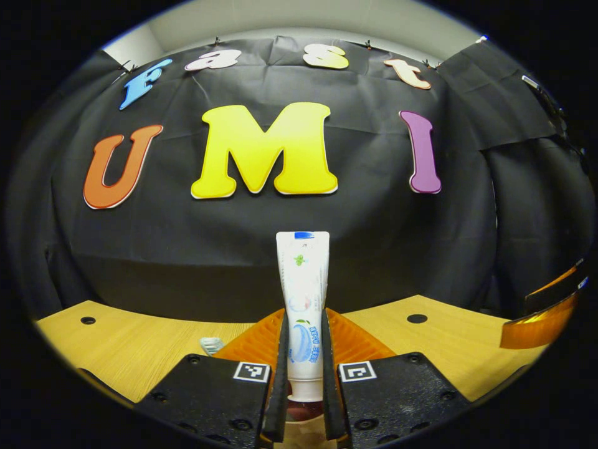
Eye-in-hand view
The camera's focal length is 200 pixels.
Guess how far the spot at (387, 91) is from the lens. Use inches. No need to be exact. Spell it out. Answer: Twenty-one inches.
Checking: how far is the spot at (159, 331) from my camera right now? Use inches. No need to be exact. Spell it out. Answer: Eleven inches.
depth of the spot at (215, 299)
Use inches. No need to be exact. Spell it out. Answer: Fifteen inches.
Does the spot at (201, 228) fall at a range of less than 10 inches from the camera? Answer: Nope.
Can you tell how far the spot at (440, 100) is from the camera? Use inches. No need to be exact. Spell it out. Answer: Twenty inches.
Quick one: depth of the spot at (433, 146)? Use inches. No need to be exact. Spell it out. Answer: Nineteen inches.
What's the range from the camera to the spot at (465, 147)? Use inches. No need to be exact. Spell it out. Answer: Twenty inches.
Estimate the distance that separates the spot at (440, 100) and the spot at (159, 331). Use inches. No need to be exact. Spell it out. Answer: Forty-nine inches.
